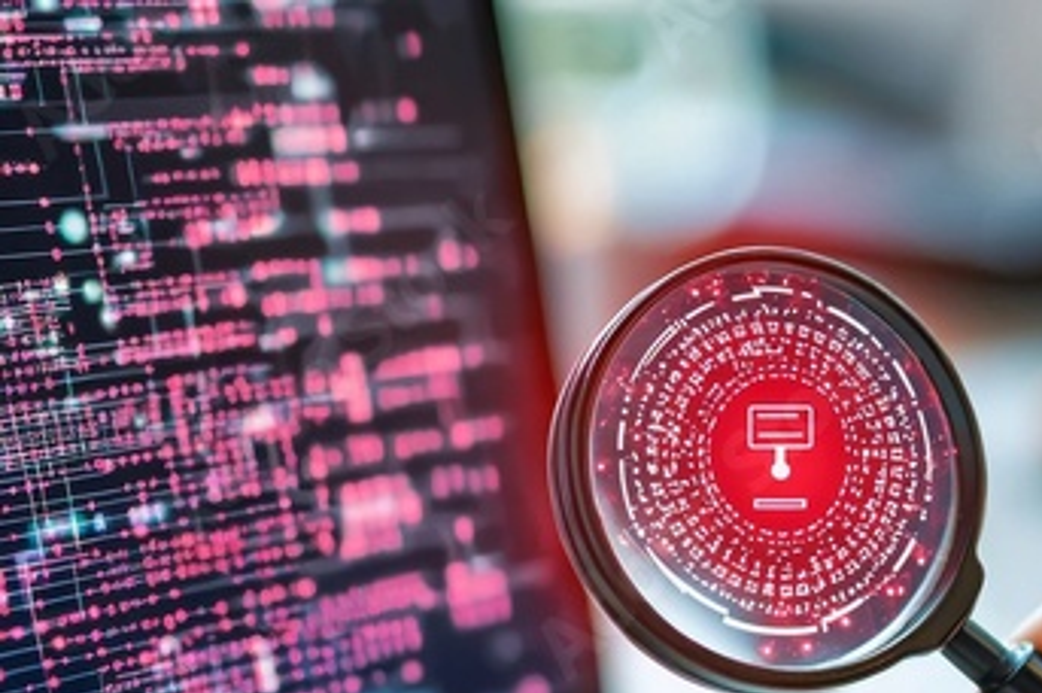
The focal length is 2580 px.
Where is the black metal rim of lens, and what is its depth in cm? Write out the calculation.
Position in the image: (645, 615)
Edges: (551, 472), (979, 521)
Span in the image = √((979 − 551)² + (521 − 472)²) = 431 px
Physical span ≈ 6.2 cm
Distance from the camera = focal length × physical span ÷ span in the image = 2580 × 6.2 ÷ 431 = 37.1 cm
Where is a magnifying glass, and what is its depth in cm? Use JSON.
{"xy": [800, 499], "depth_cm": 38.4}
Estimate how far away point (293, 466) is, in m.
0.453
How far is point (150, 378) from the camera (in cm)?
42.6
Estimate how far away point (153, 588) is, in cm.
42.7
